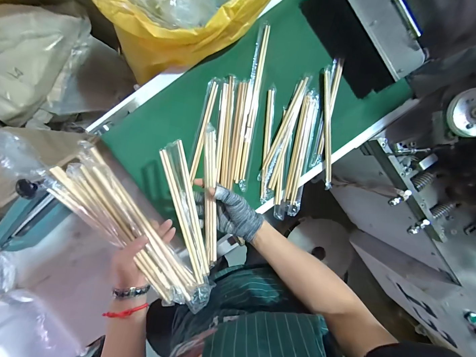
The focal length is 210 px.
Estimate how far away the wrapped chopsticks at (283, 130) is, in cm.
52.0
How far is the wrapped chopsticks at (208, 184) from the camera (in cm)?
38.9
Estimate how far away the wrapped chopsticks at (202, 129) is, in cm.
51.7
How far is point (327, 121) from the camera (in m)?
0.52
